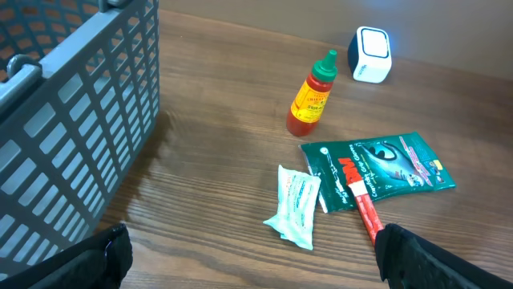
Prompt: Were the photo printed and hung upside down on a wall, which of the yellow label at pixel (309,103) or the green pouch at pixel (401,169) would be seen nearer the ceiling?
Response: The green pouch.

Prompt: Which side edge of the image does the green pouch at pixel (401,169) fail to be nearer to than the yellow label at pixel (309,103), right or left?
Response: Left.

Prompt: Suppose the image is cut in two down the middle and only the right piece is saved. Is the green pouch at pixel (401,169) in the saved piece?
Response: Yes.

